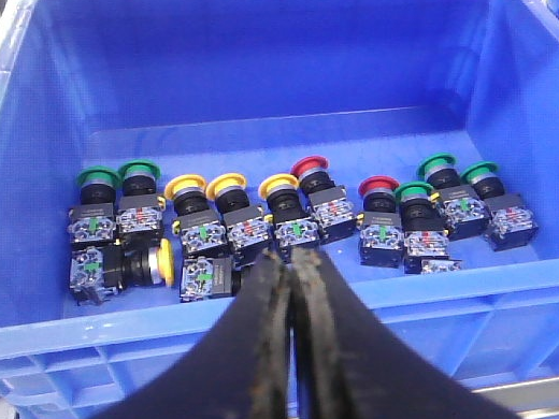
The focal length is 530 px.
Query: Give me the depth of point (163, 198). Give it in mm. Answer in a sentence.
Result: From where the picture was taken, point (163, 198) is about 465 mm away.
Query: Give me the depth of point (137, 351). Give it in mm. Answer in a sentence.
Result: From where the picture was taken, point (137, 351) is about 263 mm away.
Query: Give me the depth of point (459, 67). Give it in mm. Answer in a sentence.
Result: From where the picture was taken, point (459, 67) is about 542 mm away.
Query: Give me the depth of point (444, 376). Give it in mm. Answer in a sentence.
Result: From where the picture was taken, point (444, 376) is about 68 mm away.
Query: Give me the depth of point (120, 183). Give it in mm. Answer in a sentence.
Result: From where the picture was taken, point (120, 183) is about 473 mm away.
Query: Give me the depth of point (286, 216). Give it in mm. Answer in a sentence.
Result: From where the picture was taken, point (286, 216) is about 450 mm away.
